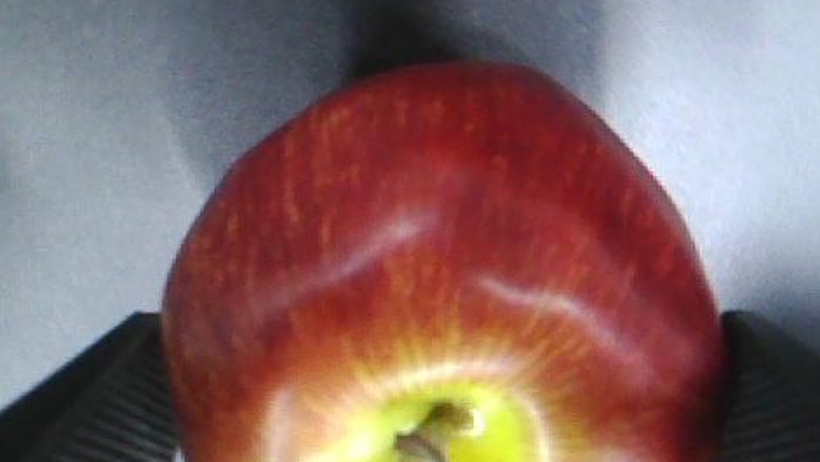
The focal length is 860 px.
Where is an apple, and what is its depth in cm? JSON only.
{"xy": [443, 346], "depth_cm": 8.9}
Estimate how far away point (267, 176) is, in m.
0.104
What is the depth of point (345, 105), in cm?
11.1
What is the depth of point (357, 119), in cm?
10.7
